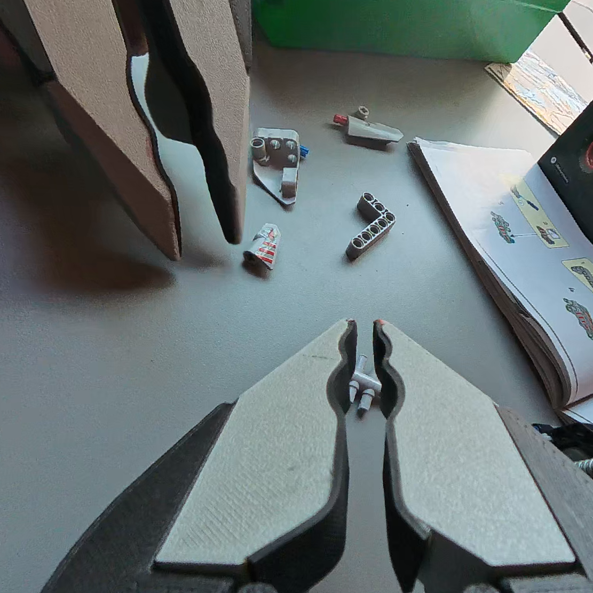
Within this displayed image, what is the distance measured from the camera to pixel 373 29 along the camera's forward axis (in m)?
0.325

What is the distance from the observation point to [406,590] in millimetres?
138

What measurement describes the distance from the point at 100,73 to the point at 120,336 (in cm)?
8.5

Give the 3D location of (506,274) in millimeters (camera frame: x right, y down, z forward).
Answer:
(124, -12, 240)

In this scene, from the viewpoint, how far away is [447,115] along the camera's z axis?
33.7 centimetres

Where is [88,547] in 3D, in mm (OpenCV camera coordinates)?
(-31, 39, 67)

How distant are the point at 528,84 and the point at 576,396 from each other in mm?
340

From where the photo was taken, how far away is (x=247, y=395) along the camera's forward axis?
99 millimetres

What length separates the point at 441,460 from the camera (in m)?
0.074

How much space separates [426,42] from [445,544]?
1.258ft

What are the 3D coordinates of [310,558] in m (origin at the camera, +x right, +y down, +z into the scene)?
(0.002, 0.043, 0.065)

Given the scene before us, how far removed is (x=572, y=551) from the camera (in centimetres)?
5.4

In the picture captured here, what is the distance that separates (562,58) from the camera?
1.591 ft

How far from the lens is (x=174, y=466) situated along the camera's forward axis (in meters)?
0.080

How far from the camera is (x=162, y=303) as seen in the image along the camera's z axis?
0.608 feet
